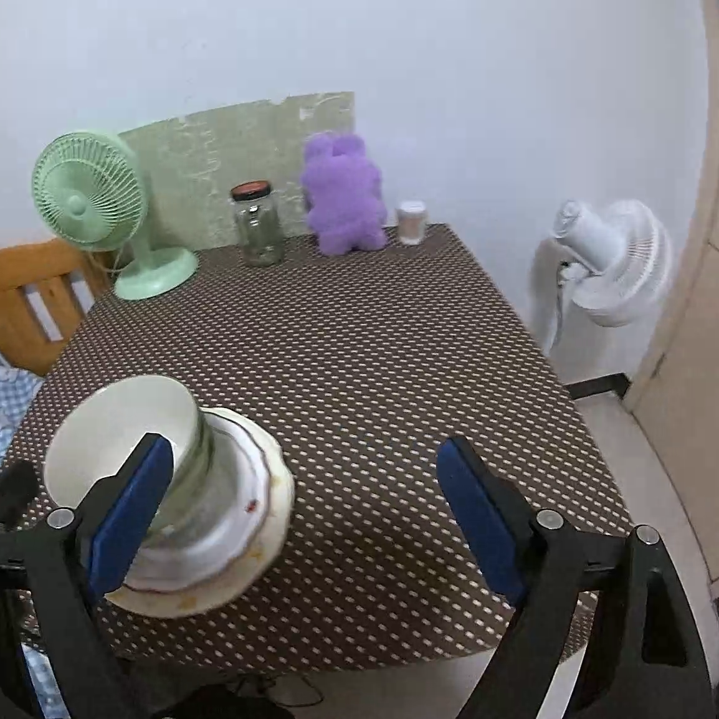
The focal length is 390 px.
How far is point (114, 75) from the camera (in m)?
0.535
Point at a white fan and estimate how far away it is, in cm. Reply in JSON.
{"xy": [616, 267], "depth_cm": 56.5}
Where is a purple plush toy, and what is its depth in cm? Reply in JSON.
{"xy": [339, 180], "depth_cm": 61.3}
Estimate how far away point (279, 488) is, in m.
0.286
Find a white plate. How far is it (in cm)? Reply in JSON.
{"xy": [211, 594], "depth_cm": 21.9}
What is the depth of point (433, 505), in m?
0.298
